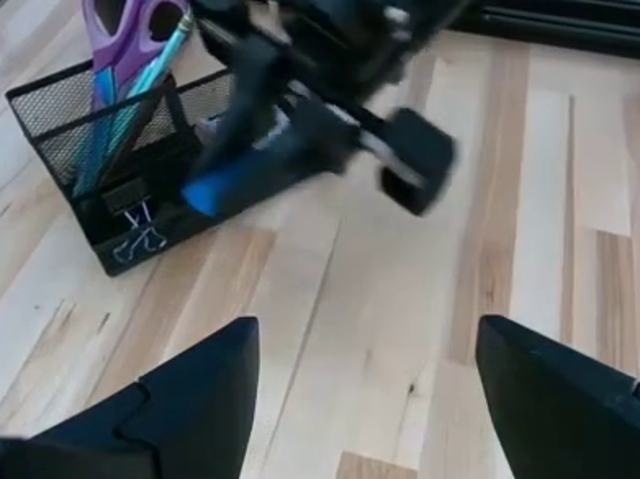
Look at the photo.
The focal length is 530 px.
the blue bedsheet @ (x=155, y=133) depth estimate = no blue bedsheet in this image
spatial distance the point at (x=274, y=264) to the point at (x=81, y=133) = 16 centimetres
the point at (x=338, y=203) depth estimate = 43 centimetres
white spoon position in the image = no white spoon in view
